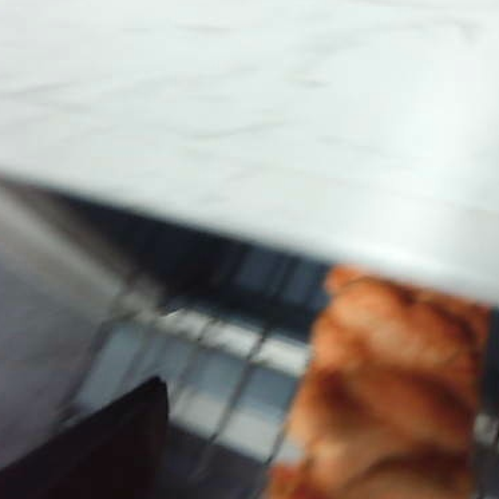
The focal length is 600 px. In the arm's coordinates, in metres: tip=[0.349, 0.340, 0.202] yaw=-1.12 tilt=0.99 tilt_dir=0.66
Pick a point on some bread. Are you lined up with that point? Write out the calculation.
Bread: at (385, 419)
Where the gripper would land if lowered vertically: (389, 453)
Error right in the picture ≈ 0.000 m
Error up in the picture ≈ 0.009 m
Picture right, in the arm's axes = (cos(yaw), sin(yaw)) = (cos(-1.12), sin(-1.12)) = (0.436, -0.900)
Picture up, in the arm's axes = (-sin(yaw), cos(yaw)) = (0.900, 0.436)
Move = error right × picture right + error up × picture up = 0.000 × (0.436, -0.900) + 0.009 × (0.900, 0.436) = (0.008, 0.004) m
New position = tip + move = (0.349, 0.340) + (0.008, 0.004) = (0.357, 0.344) m
Distance to move = √(0.008² + 0.004²) = 0.009 m
Lined up (within 0.02 m)? 0.009 < 0.02, so yes
